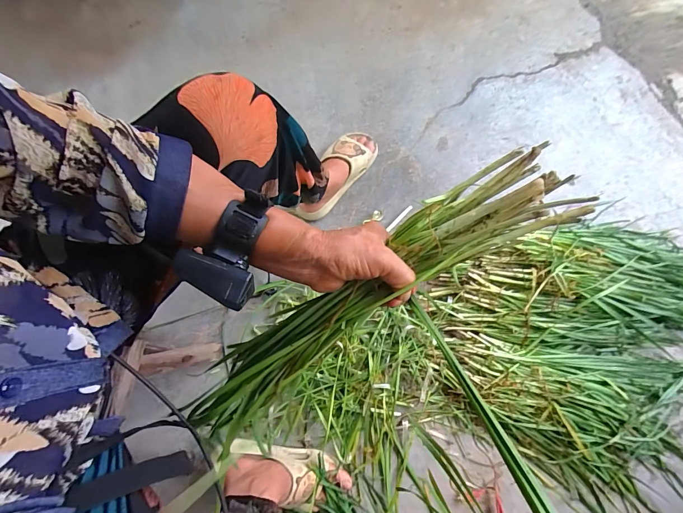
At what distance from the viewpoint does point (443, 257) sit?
30.5cm

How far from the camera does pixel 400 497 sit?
0.64 meters

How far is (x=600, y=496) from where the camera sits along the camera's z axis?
64.3 centimetres

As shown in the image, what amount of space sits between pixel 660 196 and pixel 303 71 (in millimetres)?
922

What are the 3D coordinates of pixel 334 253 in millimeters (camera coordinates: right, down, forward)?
(-6, -3, 291)

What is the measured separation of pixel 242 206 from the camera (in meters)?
0.28

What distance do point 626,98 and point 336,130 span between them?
2.457 feet

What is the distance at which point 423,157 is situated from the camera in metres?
0.81

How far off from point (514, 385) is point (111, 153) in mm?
717

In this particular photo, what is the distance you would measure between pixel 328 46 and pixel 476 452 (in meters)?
1.02

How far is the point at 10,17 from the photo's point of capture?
2.834 feet

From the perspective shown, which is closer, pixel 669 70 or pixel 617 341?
pixel 617 341

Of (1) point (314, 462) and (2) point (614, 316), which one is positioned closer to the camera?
(1) point (314, 462)

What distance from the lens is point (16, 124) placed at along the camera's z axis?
21.0cm

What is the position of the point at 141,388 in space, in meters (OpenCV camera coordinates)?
(-0.408, 0.270, 0.674)

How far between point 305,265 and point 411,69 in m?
0.78

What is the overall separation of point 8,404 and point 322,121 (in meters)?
0.78

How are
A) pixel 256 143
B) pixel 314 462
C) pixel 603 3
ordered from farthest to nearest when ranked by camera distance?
pixel 603 3 → pixel 314 462 → pixel 256 143

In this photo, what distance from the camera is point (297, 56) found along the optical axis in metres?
0.85

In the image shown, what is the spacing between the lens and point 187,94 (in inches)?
12.05

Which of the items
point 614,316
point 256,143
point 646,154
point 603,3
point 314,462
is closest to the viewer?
point 256,143

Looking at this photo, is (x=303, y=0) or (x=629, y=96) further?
(x=303, y=0)

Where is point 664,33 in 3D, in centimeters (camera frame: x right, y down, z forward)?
(87.7, -60.6, 89.5)
